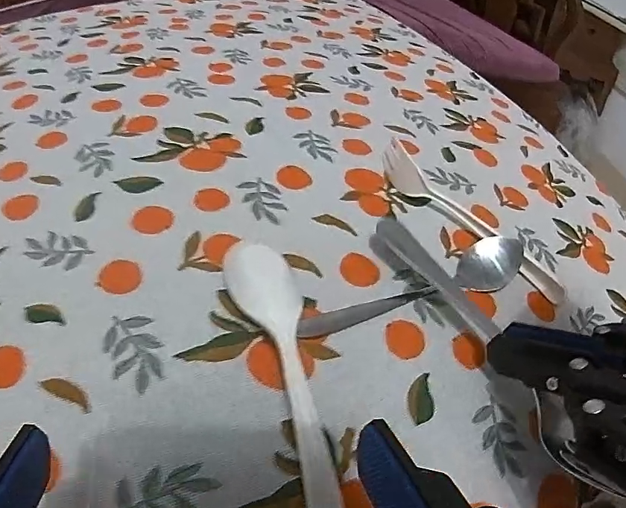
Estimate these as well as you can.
<question>Which is the closer of the two, pixel 323,294 or pixel 283,18?</question>
<answer>Pixel 323,294</answer>
<question>Next: depth of pixel 191,157 minus depth of pixel 173,290. Roughly is fine.</question>
<answer>69 millimetres</answer>
<question>Would you say pixel 257,313 lies more than 90 millimetres from where the camera is? (yes/no)</question>
<answer>Yes</answer>
<question>Say how far pixel 278,396 is from pixel 257,313. Roughly is fine.</question>
<answer>35 millimetres</answer>
<question>is pixel 62,269 further away than 360 millimetres from cam
(yes/no)</question>
<answer>No</answer>
